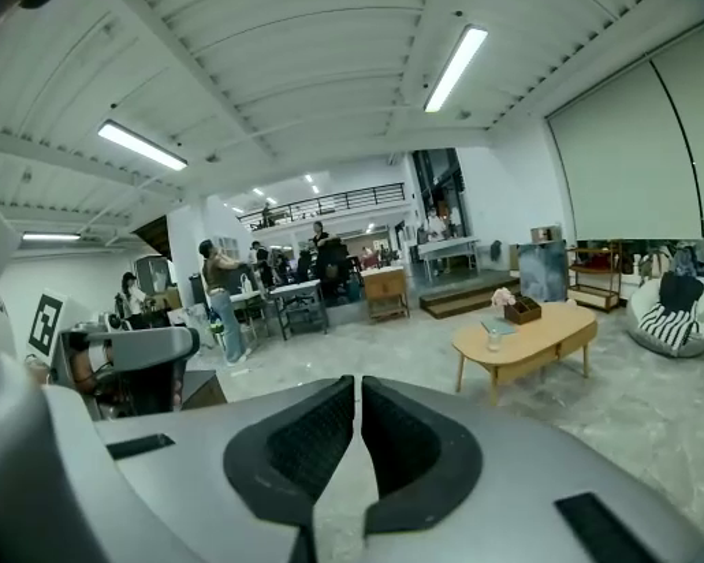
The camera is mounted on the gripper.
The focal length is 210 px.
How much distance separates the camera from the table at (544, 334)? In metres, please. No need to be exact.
Its depth is about 0.87 metres.
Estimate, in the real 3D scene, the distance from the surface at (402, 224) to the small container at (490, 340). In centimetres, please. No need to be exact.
approx 481 centimetres
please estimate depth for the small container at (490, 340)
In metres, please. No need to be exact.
Its depth is about 0.94 metres.
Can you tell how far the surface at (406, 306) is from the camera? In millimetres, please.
I'd estimate 3074 millimetres.
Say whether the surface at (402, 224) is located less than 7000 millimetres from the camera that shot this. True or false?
true
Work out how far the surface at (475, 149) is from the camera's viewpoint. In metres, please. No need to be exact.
It's roughly 3.46 metres from the lens.
